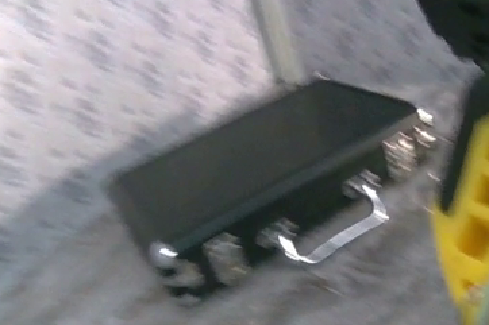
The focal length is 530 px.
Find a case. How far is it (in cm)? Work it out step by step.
Location: (223, 201)
Endpoints: (144, 255), (427, 113)
Size in pixels = √((427 − 144)² + (255 − 113)²) = 317 px
Real size ≈ 29.6 cm
Distance from the camera = focal length × real size / size in pixels = 530 × 29.6 / 317 = 49.5 cm
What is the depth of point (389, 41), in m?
0.811
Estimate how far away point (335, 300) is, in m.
0.422
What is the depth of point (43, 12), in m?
0.614
